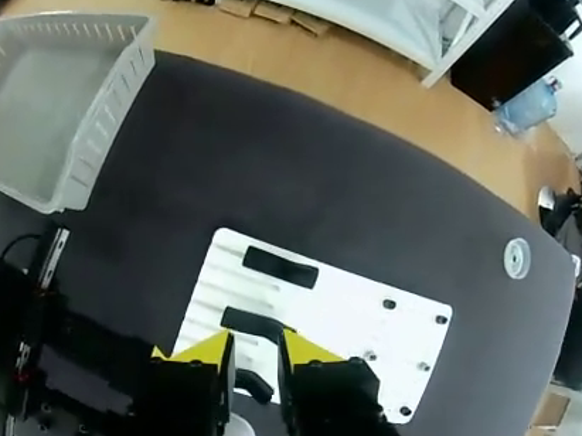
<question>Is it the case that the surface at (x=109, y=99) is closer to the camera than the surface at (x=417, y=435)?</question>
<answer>yes</answer>
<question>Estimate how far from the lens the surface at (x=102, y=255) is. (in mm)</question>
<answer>273 mm</answer>
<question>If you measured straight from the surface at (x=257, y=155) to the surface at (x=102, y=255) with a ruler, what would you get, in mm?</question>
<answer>202 mm</answer>
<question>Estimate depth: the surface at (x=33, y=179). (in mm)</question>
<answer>274 mm</answer>
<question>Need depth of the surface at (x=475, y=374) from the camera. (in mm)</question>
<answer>324 mm</answer>
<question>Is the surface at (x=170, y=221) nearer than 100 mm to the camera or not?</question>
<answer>no</answer>
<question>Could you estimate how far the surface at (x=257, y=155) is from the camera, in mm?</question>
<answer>322 mm</answer>
